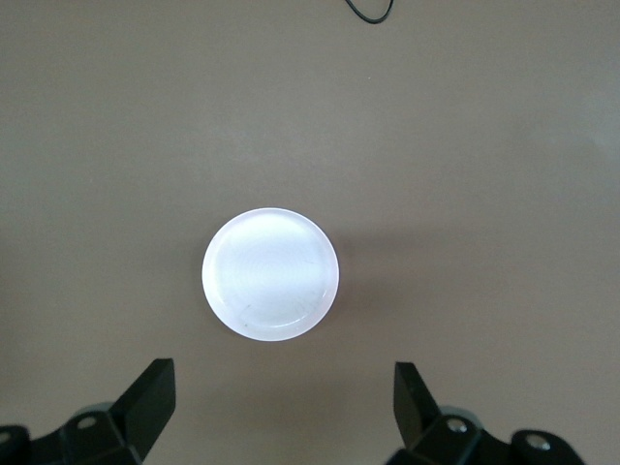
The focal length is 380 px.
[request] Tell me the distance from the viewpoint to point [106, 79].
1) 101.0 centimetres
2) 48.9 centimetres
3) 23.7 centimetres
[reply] 2
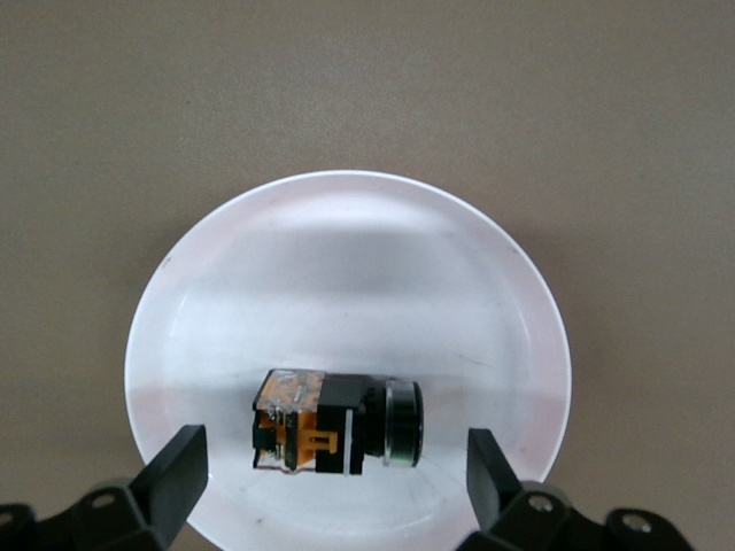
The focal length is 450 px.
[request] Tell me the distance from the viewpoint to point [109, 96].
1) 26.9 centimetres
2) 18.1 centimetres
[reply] 2
